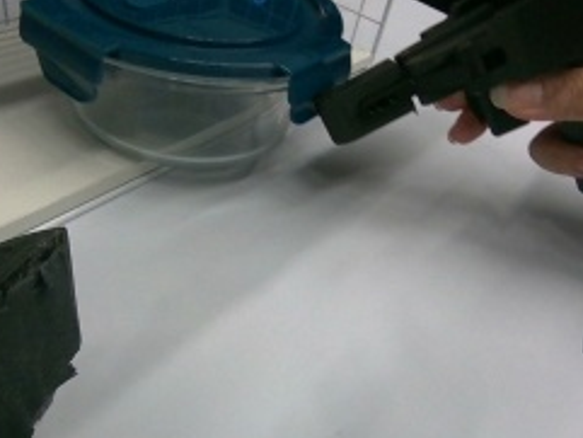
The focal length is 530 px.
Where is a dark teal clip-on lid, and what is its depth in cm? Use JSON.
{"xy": [177, 8], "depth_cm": 27.4}
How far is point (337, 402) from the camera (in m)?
0.202
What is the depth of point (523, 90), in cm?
22.1
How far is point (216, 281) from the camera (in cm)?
23.3
